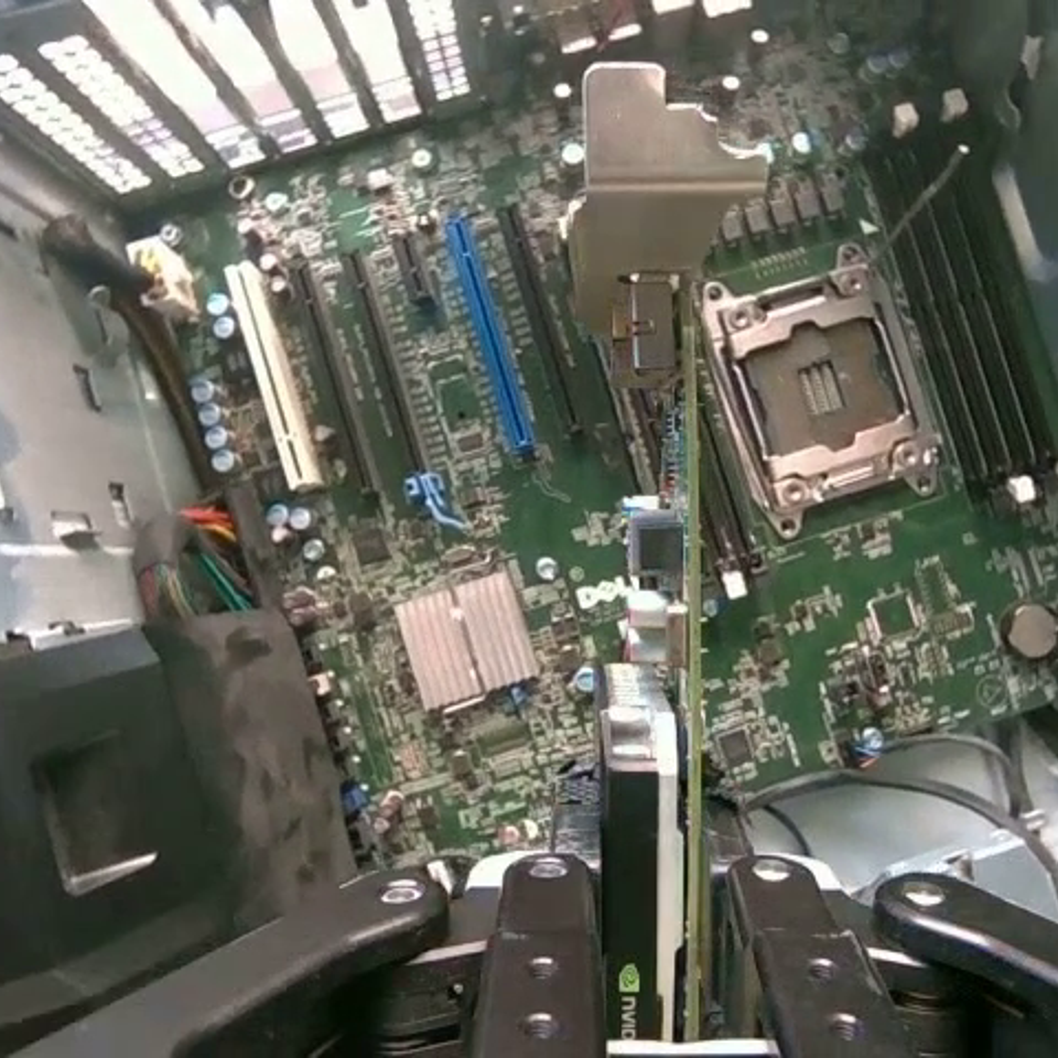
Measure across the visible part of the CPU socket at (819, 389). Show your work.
Real size ≈ 8.2 cm
Opposite edges: (787, 288), (852, 492)
Size in the image = √((852 - 787)² + (492 - 288)²) = 214 px
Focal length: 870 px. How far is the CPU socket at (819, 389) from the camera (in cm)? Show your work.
Depth = focal length × real size / size in the image = 870 × 8.2 / 214 = 33.3 cm
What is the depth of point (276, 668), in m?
0.281
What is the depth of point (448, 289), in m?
0.333
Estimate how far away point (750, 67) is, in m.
0.339
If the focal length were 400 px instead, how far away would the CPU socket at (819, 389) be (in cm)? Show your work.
Depth = focal length × real size / size in the image = 400 × 8.2 / 214 = 15.3 cm
